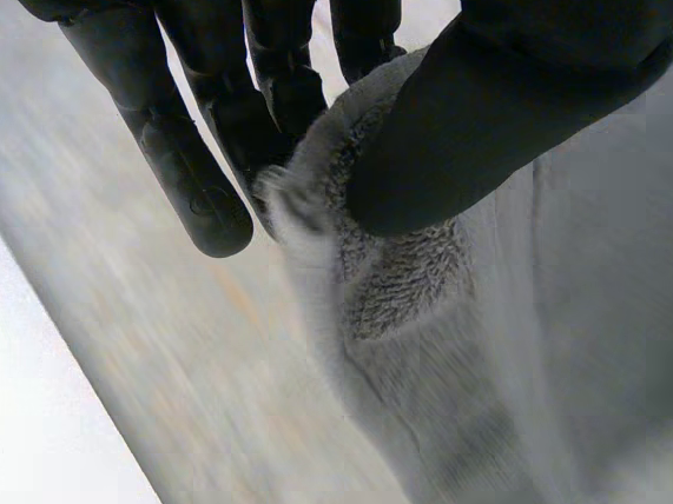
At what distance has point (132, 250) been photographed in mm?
632

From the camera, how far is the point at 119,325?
617 millimetres

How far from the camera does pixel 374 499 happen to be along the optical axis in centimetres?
53.4

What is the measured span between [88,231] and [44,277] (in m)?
0.087

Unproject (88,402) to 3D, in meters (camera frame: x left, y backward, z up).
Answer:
(0.313, -0.588, -0.190)

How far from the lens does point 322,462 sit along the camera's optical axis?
0.550 m

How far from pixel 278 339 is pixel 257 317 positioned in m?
0.040

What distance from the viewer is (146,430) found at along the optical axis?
586mm

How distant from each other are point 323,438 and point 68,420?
0.316 metres

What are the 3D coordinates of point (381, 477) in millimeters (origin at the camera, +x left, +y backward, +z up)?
(-52, -537, -263)

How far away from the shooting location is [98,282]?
0.631 meters

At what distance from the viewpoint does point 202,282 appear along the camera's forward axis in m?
0.612

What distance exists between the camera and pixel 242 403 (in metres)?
0.576

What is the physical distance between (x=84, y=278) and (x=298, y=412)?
345mm

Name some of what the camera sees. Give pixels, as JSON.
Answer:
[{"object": "towel", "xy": [415, 294]}]
